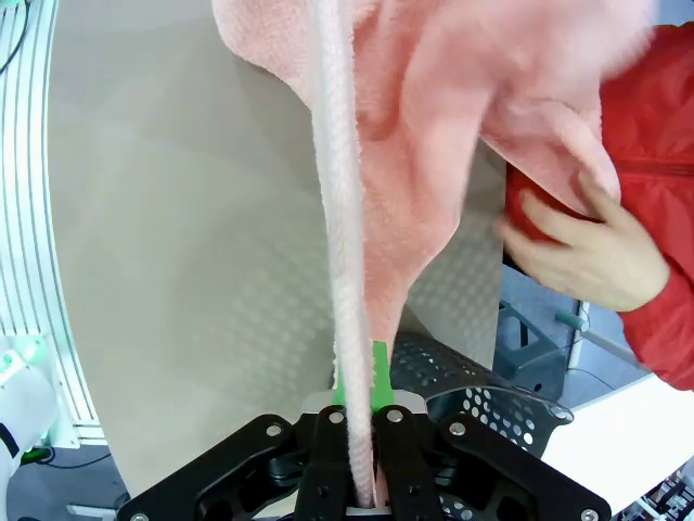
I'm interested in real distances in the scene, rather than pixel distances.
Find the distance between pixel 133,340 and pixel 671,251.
About 60.8 centimeters.
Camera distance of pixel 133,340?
About 44.0 centimeters.
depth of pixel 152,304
About 43.7 centimeters.
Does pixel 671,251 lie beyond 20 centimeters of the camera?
Yes.
